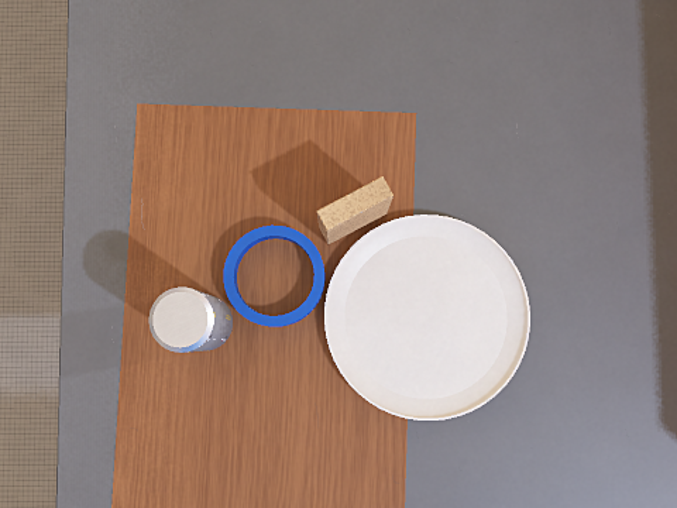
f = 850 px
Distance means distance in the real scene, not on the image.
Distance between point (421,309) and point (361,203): 14.7 cm
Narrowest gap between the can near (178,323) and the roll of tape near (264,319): 0.6 cm
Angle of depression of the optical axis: 84°
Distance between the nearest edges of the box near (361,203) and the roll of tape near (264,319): 1.2 cm
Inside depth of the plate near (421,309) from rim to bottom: 1.2 cm
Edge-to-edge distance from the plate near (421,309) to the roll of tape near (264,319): 0.4 cm
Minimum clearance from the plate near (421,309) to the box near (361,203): 0.8 cm
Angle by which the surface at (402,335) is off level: 0°
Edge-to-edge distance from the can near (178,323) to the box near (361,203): 11.4 cm
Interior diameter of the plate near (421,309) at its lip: 19.0 cm
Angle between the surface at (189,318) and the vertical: 90°
